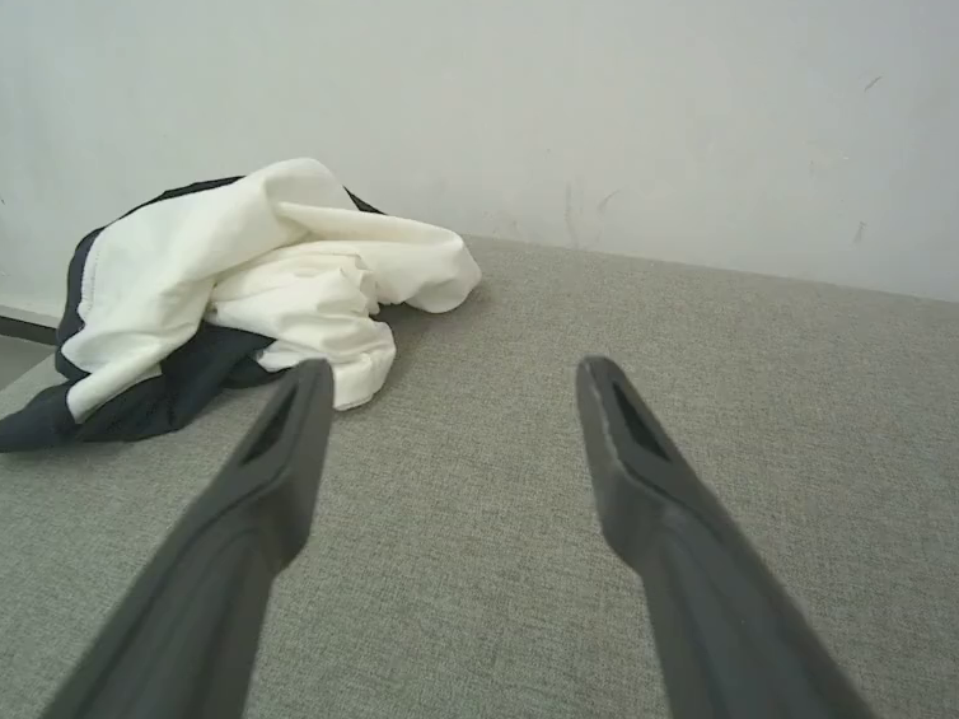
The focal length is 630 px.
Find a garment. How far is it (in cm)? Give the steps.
Pixel: (235, 280)
Edge pixels: (192, 186), (222, 387)
Apparent span = √((222 - 192)² + (387 - 186)²) = 203 px
Physical span ≈ 10.8 cm
Distance = focal length · physical span / apparent span = 630 · 10.8 / 203 = 33.5 cm
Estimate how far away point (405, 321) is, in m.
0.388
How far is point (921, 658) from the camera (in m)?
0.206
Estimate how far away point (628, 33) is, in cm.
54.1
